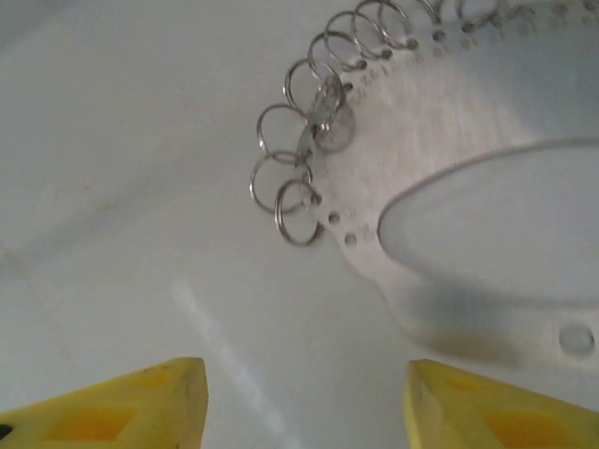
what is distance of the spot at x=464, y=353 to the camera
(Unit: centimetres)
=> approx. 14.1cm
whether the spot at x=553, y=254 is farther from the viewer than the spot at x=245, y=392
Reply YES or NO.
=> NO
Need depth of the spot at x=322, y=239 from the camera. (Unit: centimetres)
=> approx. 16.2cm
